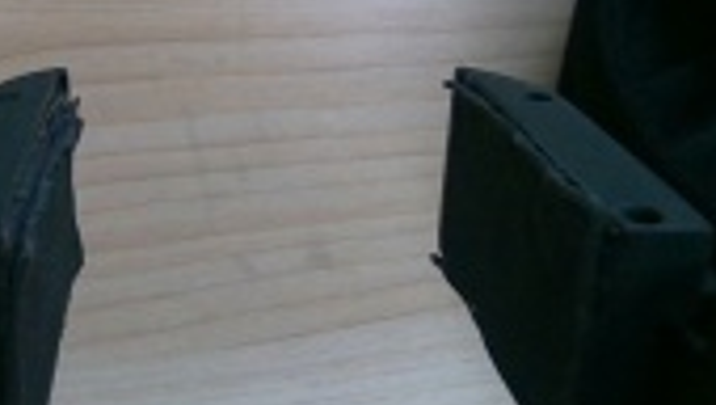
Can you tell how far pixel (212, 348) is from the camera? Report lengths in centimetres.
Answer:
About 17.3 centimetres.
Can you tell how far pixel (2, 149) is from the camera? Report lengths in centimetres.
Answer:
About 7.9 centimetres.
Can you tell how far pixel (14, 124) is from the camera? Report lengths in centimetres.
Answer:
About 8.4 centimetres.
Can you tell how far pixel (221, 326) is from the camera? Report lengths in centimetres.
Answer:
About 17.6 centimetres.
